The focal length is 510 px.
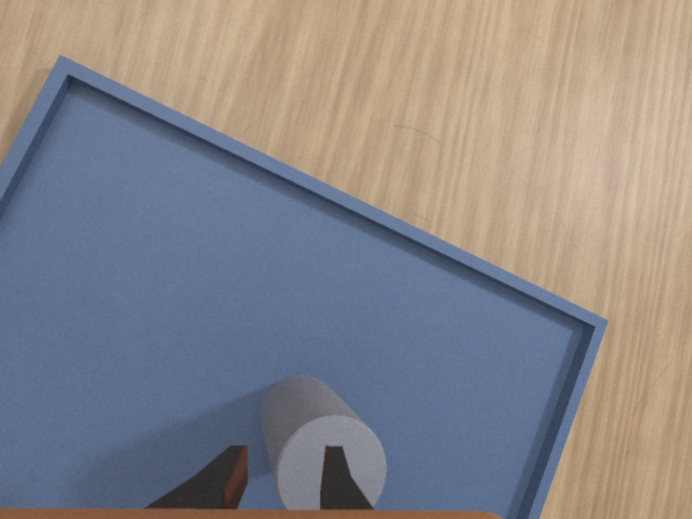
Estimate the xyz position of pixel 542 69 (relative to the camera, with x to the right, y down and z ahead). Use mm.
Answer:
(109, -105, 286)

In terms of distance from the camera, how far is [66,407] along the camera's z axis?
0.730 feet

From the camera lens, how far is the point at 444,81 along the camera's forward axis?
0.272m

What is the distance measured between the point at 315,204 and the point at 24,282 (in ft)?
0.432

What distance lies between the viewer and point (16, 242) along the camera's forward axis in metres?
0.221

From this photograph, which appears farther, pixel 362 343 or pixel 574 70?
pixel 574 70

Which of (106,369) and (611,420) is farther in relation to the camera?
(611,420)

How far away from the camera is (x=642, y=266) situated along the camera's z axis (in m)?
0.295

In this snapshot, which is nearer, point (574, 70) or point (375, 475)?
point (375, 475)

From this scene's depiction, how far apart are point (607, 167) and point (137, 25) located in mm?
257

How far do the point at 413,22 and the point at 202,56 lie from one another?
0.361 feet

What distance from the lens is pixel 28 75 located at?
0.227 metres

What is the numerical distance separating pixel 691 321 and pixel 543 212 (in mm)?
114

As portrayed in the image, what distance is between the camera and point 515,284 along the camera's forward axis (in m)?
0.263

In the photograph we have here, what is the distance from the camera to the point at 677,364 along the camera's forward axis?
11.71 inches

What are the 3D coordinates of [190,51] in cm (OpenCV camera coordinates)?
(-7.3, -9.8, 24.3)

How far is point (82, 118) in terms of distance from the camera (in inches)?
9.01
